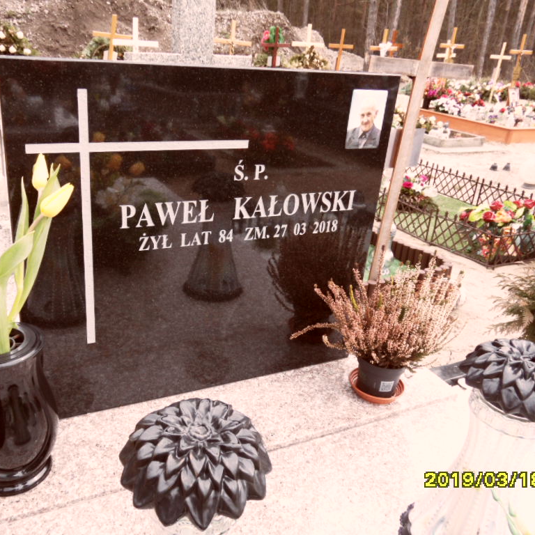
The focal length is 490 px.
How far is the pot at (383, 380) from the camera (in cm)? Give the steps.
Endpoints: (357, 360), (404, 371)
Physical span ≈ 11.7 cm
Span in the image = √((404 − 357)² + (371 − 360)²) = 48 px
Depth = focal length × physical span / span in the image = 490 × 11.7 / 48 = 119.4 cm
